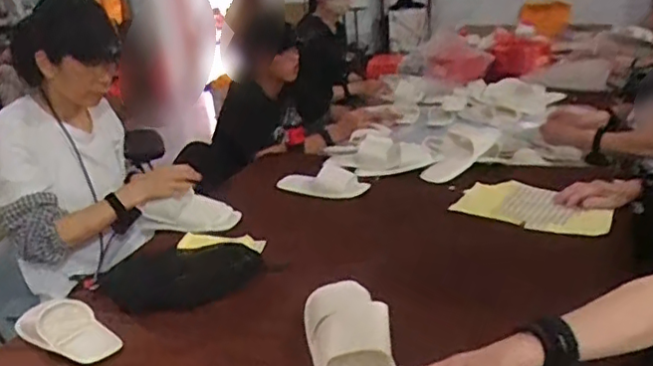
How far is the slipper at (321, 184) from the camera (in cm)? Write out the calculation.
Edges: (284, 177), (368, 190)
Real size parallel to the image plane ≈ 21.4 cm
Size in the image = √((368 - 284)² + (190 - 177)²) = 85 px
Focal length ≈ 620 px
Depth = focal length × real size / size in the image = 620 × 21.4 / 85 = 156.1 cm
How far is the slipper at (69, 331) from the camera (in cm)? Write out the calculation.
Edges: (27, 311), (121, 348)
Real size parallel to the image plane ≈ 16.9 cm
Size in the image = √((121 - 27)² + (348 - 311)²) = 101 px
Depth = focal length × real size / size in the image = 620 × 16.9 / 101 = 103.7 cm
